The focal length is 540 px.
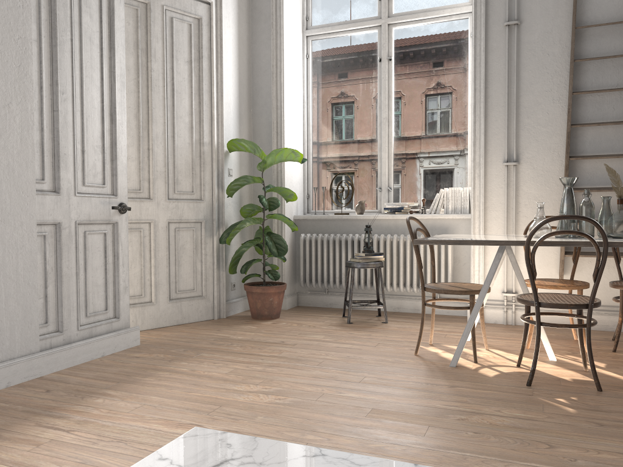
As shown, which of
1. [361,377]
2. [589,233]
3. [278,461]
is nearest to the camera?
[278,461]

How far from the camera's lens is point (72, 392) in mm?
2832

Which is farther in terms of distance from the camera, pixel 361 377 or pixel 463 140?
pixel 463 140

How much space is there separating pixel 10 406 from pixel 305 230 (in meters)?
3.39

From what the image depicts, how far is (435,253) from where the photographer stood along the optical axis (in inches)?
193

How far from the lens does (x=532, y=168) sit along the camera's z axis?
447cm

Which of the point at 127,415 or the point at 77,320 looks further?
the point at 77,320

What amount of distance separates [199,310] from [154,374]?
1626mm

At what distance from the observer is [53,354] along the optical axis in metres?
3.20

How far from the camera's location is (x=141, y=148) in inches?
172

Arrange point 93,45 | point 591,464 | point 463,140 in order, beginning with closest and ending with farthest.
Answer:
point 591,464 < point 93,45 < point 463,140

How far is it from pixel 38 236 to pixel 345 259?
287 cm

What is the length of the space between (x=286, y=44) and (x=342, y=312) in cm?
270

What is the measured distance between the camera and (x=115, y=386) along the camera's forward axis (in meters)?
2.93

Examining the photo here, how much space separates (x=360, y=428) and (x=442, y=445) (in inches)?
14.1

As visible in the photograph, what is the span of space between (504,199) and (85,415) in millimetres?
3572

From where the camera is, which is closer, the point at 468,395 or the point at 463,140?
the point at 468,395

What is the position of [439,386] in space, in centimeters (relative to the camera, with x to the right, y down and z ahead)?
(69, 80, 290)

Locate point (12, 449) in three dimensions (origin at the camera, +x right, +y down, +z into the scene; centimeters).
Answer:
(-118, 84, 214)

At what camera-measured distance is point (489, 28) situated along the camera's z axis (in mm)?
4563

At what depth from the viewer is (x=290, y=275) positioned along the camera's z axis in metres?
5.49

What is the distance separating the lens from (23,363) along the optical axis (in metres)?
3.01

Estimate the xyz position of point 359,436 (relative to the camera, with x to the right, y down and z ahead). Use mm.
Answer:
(198, 825, 2238)
